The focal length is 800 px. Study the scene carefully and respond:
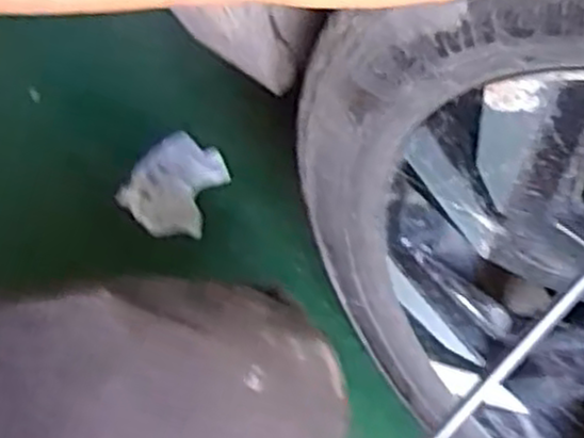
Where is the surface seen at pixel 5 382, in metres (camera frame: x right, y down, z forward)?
(-0.187, 0.106, 0.524)

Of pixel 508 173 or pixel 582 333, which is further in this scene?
pixel 582 333

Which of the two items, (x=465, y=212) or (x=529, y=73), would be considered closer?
(x=529, y=73)

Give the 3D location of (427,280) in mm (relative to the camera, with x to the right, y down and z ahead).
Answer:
(125, 57, 743)

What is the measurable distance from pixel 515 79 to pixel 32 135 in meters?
0.801

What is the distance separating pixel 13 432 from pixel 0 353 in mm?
56

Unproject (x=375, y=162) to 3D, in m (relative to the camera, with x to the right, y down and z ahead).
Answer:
(0.071, -0.048, 0.679)

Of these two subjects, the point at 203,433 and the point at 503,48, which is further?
the point at 203,433

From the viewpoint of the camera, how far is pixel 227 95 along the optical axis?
113.8 cm

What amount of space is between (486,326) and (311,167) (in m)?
0.213

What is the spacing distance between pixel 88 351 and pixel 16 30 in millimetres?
751

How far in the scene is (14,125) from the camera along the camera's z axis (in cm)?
113.3

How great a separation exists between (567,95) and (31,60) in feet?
2.846

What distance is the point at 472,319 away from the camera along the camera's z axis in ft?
2.396

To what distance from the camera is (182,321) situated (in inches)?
23.05

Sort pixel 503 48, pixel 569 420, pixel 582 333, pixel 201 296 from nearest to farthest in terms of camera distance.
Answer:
pixel 503 48, pixel 201 296, pixel 582 333, pixel 569 420

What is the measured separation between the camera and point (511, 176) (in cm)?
57.7

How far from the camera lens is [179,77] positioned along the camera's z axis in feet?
3.766

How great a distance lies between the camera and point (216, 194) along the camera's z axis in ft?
3.614

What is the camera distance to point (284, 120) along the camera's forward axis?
1126mm

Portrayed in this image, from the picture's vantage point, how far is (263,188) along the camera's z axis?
110.9cm

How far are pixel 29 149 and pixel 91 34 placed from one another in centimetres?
18.9

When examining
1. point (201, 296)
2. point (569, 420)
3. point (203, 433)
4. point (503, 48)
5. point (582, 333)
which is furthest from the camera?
point (569, 420)
